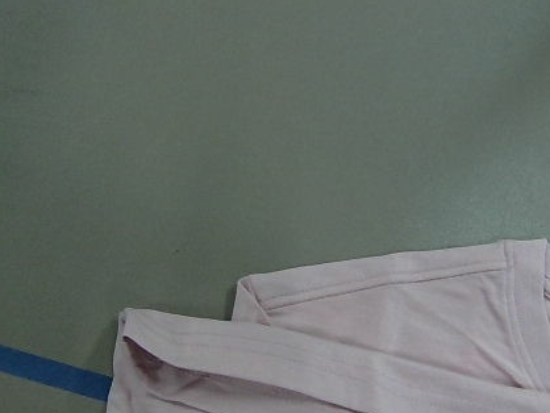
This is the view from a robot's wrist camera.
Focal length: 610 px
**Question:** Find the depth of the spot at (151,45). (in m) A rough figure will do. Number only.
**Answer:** 0.32

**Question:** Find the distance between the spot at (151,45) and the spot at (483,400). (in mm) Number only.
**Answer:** 237

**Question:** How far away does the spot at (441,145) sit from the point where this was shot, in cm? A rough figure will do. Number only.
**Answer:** 32

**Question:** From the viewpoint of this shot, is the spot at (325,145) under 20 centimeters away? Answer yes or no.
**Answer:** no

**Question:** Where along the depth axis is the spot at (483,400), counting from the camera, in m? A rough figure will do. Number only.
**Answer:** 0.27

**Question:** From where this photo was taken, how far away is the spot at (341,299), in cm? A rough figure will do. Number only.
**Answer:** 28

